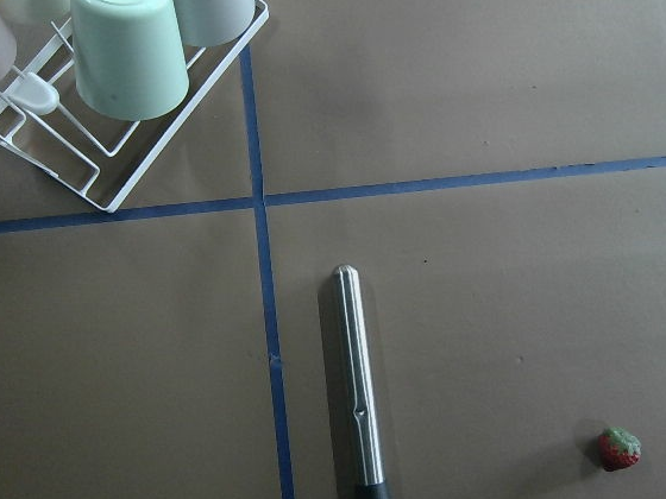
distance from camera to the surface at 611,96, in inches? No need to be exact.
20
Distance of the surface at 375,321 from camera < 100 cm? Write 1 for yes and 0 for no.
1
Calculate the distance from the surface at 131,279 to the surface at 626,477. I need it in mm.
442
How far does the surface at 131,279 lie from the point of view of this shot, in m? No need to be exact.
0.46
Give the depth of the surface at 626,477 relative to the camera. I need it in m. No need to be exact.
0.46
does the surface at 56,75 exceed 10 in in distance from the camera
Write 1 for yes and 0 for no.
1
